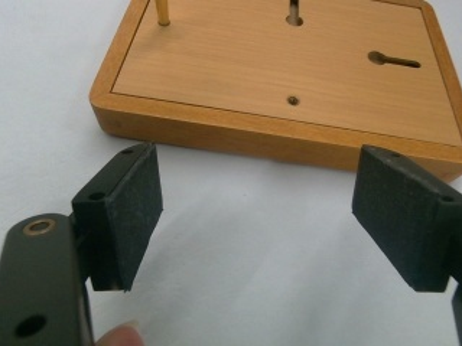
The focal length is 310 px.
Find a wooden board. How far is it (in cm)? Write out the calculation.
Location: (231, 81)
Edges: (107, 55), (461, 93)
Size in the image = sqrt((461 - 107)^2 + (93 - 55)^2) = 356 px
Real size: about 17.1 cm
Depth = focal length * real size / size in the image = 310 * 17.1 / 356 = 14.9 cm
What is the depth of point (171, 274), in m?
0.113
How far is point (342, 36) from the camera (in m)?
0.165
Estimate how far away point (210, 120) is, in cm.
12.7
